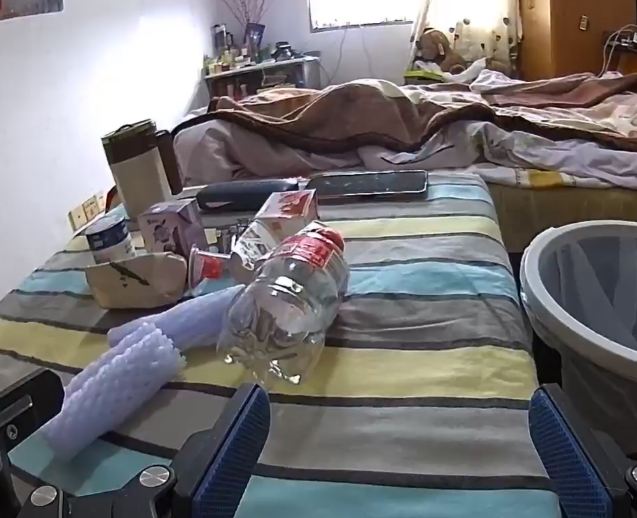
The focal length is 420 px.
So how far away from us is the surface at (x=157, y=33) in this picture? about 81.2 in
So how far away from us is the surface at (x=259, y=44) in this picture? about 111.5 in
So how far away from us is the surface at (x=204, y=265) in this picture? about 14.1 in
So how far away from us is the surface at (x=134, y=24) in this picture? about 72.7 in
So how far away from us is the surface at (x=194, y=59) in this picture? about 97.9 in
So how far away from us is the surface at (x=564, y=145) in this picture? about 34.7 in
